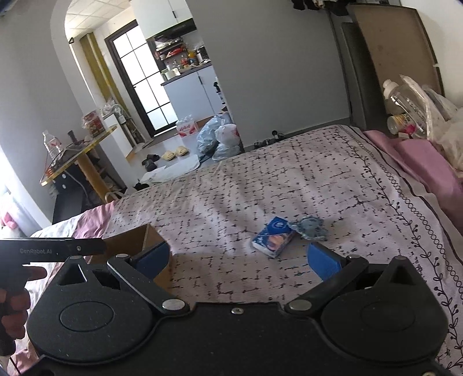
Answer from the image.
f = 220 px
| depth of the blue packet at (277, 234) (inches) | 14 |
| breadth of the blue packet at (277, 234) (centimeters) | 7 |
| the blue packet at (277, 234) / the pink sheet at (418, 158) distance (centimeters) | 40 |
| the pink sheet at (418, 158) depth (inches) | 15 |
